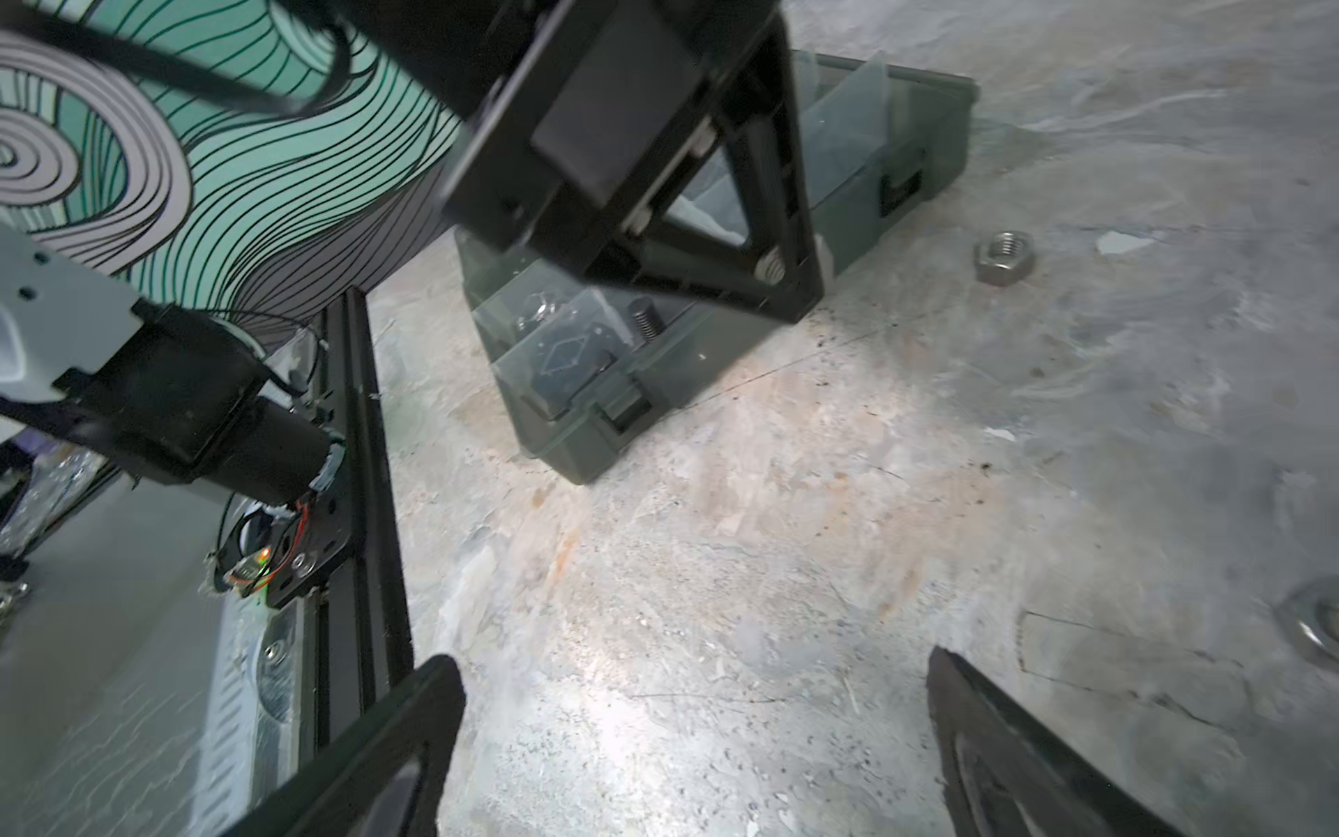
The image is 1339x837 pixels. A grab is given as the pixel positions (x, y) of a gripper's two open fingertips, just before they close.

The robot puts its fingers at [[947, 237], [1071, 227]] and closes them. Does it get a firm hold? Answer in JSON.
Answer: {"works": false, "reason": "misses"}

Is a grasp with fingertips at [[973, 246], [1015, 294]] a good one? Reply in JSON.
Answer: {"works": true}

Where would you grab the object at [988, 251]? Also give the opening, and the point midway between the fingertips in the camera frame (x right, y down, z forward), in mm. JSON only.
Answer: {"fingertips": [[950, 266], [1063, 264]], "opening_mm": 47, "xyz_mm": [158, -68, 236]}

